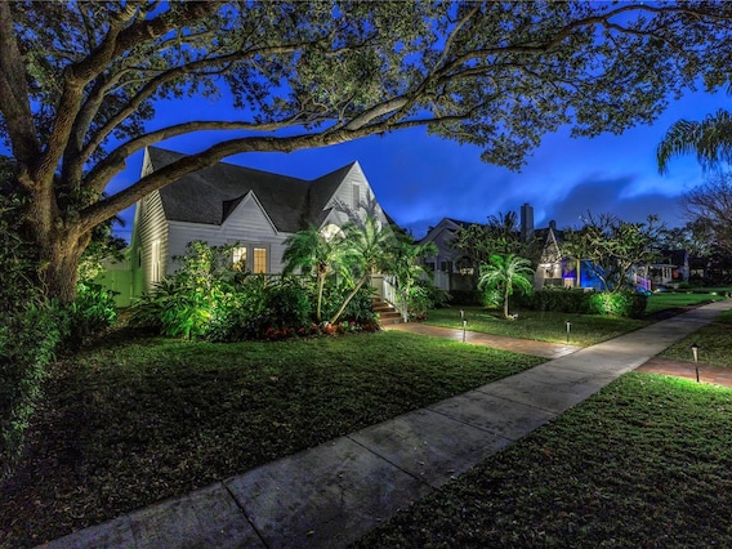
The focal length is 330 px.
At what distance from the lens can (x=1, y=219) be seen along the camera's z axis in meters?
7.00

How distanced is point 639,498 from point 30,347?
546cm

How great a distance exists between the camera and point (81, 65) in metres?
6.21

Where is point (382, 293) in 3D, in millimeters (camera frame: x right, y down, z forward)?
(721, 826, 14463)

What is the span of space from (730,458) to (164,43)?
502 inches

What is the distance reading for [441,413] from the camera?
434 centimetres

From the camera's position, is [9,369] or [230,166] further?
[230,166]

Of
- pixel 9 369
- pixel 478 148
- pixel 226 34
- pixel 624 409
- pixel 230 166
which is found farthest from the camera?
pixel 230 166

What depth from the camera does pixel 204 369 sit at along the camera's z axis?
606 cm

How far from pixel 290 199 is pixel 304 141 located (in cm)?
1134

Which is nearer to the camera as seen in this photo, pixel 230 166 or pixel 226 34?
pixel 226 34

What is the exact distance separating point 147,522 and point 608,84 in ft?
39.9

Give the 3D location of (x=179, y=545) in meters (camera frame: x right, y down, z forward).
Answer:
(-1.23, 1.79, 2.17)

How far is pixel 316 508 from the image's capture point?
2.52 meters

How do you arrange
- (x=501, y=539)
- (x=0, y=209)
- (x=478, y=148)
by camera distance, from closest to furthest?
(x=501, y=539), (x=0, y=209), (x=478, y=148)

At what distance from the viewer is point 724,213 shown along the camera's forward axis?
12.1 metres

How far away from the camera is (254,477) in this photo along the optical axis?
9.51 feet

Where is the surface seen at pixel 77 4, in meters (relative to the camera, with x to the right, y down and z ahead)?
(-6.71, -6.30, 7.68)

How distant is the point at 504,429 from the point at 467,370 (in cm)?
246

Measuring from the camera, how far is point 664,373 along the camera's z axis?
6195 mm

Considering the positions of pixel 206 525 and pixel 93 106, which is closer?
pixel 206 525

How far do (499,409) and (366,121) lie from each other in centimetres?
779

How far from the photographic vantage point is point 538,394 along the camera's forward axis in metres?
4.99
